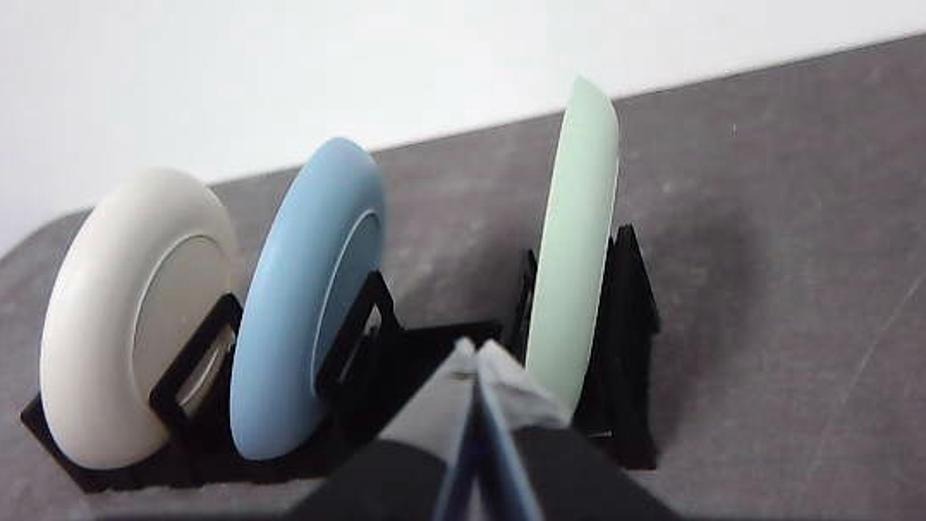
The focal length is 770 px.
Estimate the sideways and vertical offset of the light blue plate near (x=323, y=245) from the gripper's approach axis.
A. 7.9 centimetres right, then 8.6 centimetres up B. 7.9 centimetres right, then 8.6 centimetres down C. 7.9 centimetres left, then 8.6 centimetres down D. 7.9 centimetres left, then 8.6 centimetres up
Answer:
C
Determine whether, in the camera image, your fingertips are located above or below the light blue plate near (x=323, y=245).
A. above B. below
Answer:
B
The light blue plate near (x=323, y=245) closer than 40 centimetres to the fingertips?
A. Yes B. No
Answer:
A
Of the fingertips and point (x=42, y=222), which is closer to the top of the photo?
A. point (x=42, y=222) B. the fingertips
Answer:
A
